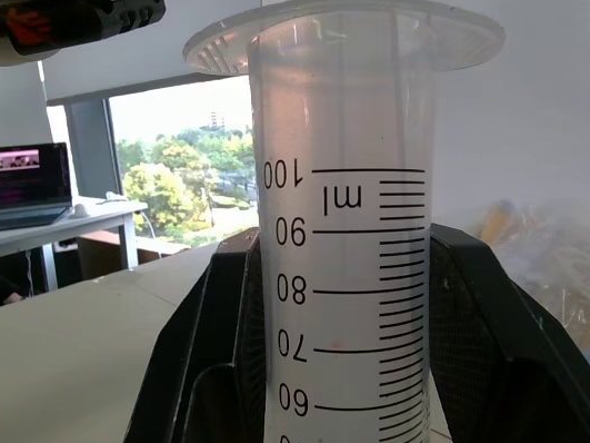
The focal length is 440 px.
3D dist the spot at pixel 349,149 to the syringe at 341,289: 23mm
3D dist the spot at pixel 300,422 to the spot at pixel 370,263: 32mm
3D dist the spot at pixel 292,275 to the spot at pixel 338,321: 11mm
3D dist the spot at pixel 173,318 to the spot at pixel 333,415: 34mm
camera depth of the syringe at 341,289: 74mm
